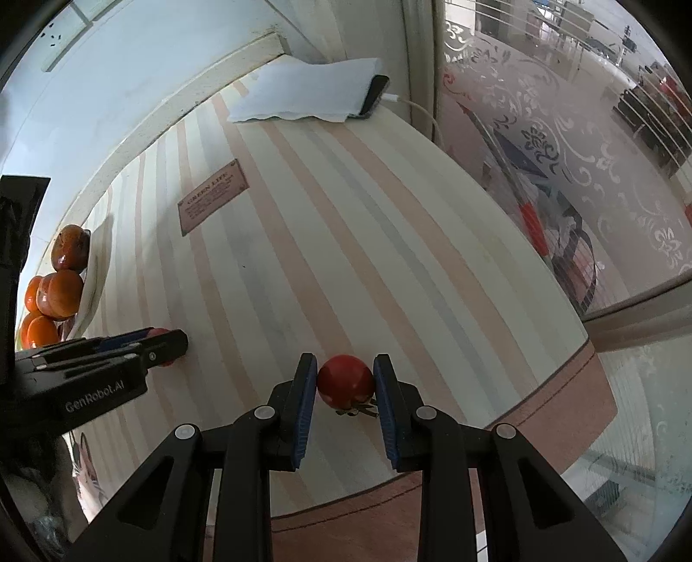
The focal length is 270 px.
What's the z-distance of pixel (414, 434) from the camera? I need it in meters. 0.070 m or so.
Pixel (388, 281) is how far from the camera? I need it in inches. 5.8 in, roughly.
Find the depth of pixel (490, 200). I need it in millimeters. It's roughly 147 mm from the lens.
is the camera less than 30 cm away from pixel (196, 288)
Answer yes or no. yes
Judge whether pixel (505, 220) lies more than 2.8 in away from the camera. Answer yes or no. yes
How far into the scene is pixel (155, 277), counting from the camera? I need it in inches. Estimated at 7.6 in.
